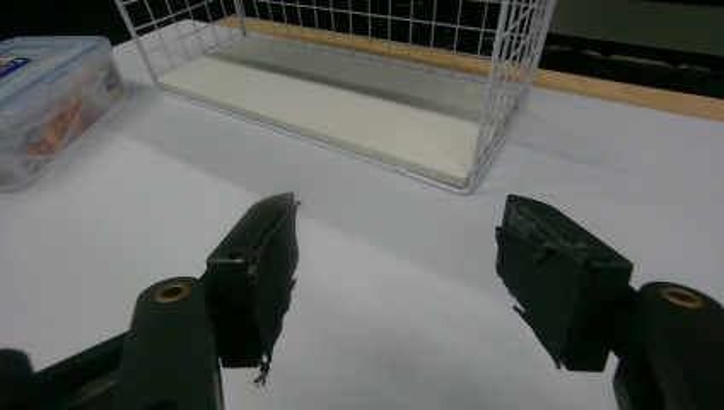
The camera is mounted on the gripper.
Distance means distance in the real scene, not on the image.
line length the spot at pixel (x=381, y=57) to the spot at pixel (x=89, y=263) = 366 millimetres.
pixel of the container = (x=53, y=94)
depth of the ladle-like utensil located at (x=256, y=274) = No ladle-like utensil in this image.
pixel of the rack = (x=359, y=87)
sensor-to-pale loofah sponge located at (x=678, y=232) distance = Not in this picture.
